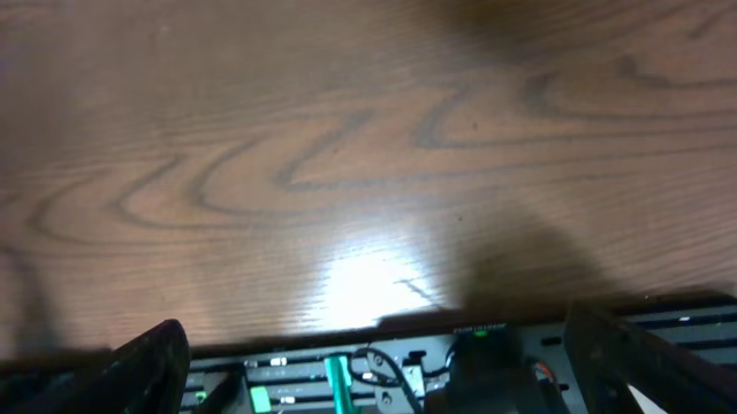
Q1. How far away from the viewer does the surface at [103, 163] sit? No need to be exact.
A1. 40 cm

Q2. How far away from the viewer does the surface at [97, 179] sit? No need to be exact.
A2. 40 cm

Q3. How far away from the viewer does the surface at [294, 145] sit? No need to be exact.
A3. 36 cm

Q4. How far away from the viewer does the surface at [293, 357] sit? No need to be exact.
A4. 37 cm

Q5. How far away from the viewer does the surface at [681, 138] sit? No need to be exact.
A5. 30 cm

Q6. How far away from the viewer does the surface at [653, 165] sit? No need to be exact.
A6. 30 cm

